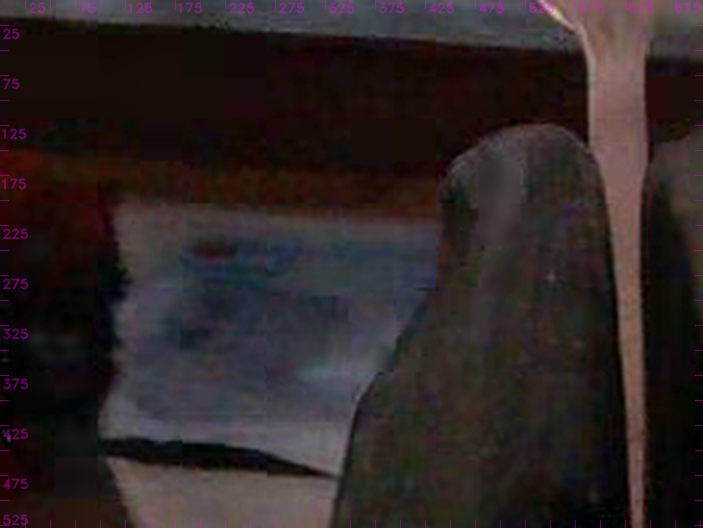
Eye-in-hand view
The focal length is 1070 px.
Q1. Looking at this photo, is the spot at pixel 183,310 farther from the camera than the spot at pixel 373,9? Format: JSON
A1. {"estimate": true}

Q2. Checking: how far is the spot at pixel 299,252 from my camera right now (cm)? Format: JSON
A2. {"estimate_cm": 107.9}

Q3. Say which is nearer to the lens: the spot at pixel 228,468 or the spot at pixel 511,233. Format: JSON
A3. {"estimate": "spot at pixel 511,233"}

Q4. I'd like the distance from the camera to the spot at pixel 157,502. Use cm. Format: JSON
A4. {"estimate_cm": 90.0}

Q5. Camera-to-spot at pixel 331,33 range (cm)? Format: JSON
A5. {"estimate_cm": 38.1}

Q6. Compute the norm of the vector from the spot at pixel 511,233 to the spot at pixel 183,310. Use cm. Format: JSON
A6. {"estimate_cm": 97.0}

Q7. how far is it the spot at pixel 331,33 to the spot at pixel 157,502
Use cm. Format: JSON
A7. {"estimate_cm": 60.2}

